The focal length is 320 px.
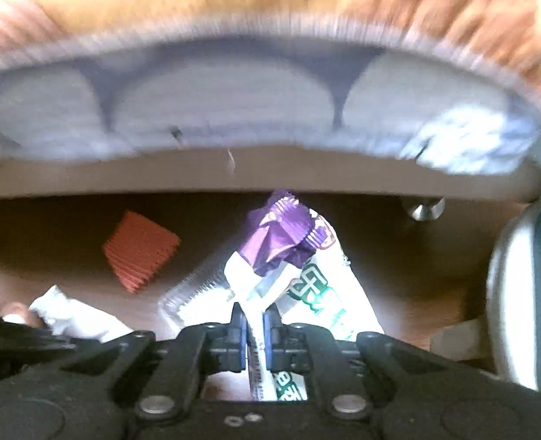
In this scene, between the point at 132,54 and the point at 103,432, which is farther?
the point at 132,54

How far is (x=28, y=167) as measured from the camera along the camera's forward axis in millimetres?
217

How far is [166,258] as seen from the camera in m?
0.412

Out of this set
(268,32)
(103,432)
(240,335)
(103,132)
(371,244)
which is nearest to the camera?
(103,432)

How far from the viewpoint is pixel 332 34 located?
124 millimetres

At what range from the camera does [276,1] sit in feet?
0.367

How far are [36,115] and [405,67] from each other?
212mm

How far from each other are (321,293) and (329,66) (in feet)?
0.350

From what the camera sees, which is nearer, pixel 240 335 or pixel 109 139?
pixel 240 335

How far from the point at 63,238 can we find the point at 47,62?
39.5 centimetres

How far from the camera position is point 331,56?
0.135m

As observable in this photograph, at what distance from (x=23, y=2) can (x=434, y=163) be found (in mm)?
233

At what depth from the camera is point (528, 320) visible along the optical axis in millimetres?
209

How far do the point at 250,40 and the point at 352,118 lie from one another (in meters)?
0.068

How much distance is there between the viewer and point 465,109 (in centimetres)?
14.2

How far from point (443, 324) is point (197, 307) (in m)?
0.323

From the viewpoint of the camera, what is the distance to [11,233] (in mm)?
449

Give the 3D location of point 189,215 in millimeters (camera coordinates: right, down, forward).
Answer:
(-112, -6, 442)

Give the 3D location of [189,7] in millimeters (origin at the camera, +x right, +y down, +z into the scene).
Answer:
(-32, -89, 112)

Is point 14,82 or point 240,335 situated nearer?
point 240,335

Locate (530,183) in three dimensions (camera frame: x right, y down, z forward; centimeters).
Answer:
(21.1, -3.2, 20.2)

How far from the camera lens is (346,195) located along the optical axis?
453 millimetres

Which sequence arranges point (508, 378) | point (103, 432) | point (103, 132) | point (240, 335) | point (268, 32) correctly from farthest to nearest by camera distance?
point (508, 378), point (103, 132), point (268, 32), point (240, 335), point (103, 432)
